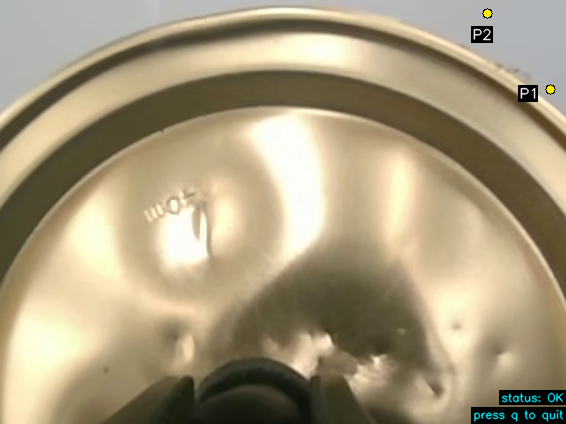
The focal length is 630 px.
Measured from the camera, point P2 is 41.3 centimetres away.
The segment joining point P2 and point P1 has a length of 6.7 centimetres.
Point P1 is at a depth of 39.1 centimetres.
